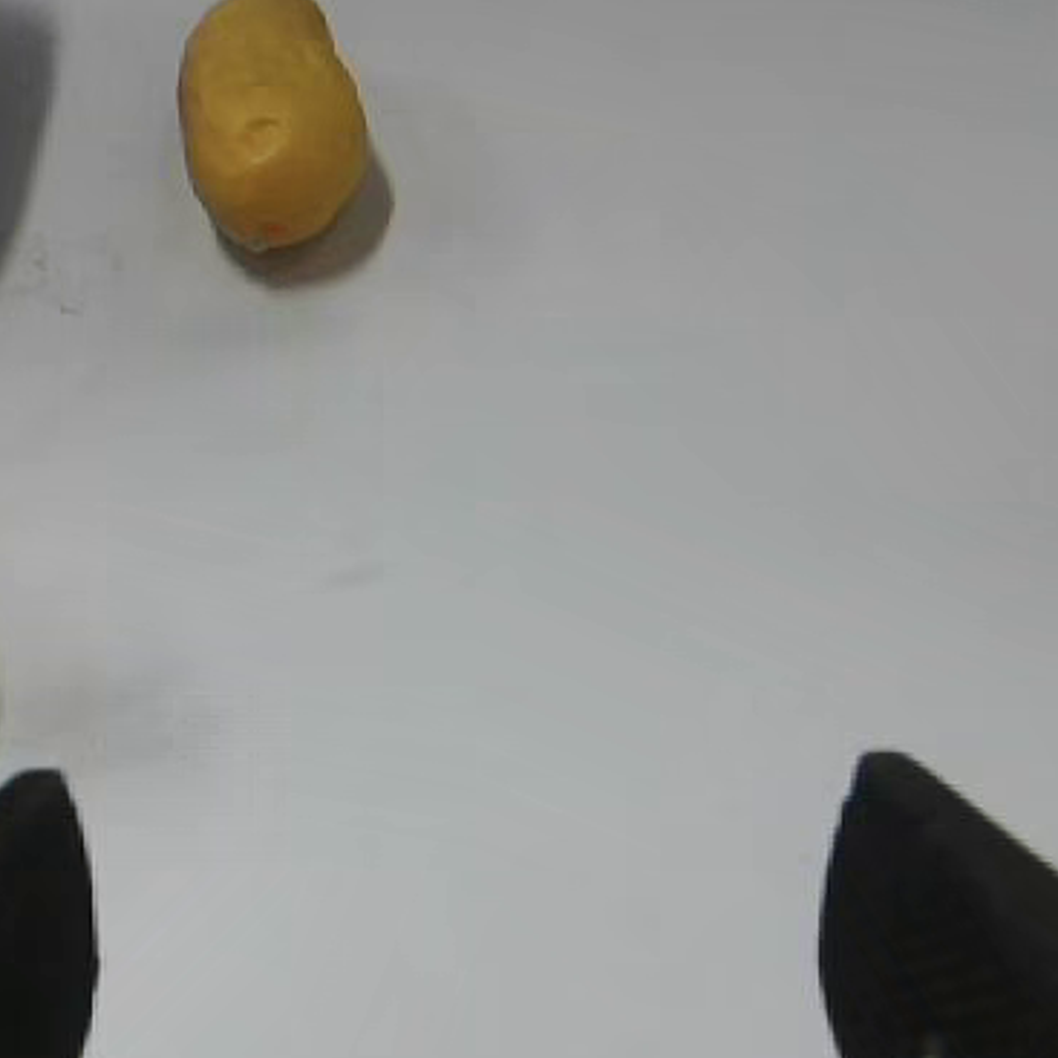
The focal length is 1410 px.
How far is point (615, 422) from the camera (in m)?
0.45
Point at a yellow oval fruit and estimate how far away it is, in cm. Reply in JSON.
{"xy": [275, 122], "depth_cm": 46.6}
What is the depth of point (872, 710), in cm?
38.4
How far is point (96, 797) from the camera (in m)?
0.37
